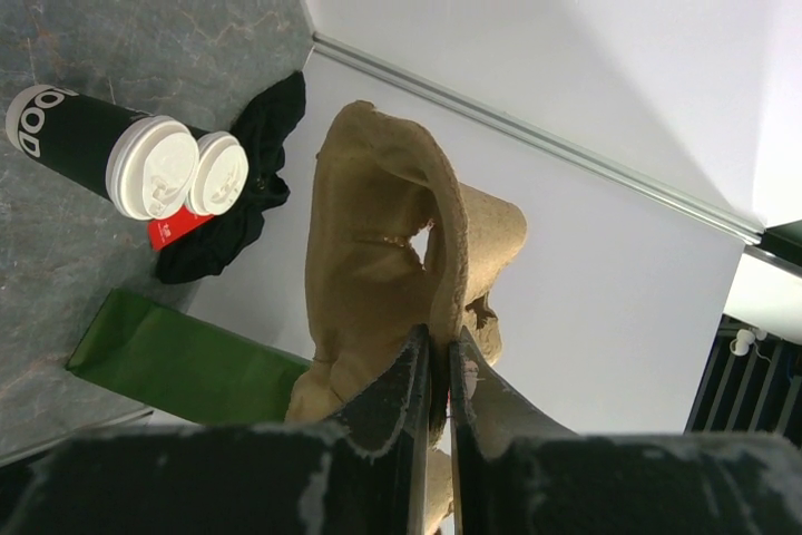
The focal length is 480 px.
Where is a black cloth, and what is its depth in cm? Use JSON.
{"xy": [198, 255], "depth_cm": 70.2}
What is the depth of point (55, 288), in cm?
49.9
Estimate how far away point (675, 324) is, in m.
0.944
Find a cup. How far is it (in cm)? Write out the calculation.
Location: (119, 149)
Endpoints: (88, 188), (111, 103)
Size in the image = sqrt((111 - 88)^2 + (188 - 103)^2) = 88 px
Real size: about 7.1 cm
Depth = focal length * real size / size in the image = 480 * 7.1 / 88 = 38.7 cm
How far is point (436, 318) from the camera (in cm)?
13.1
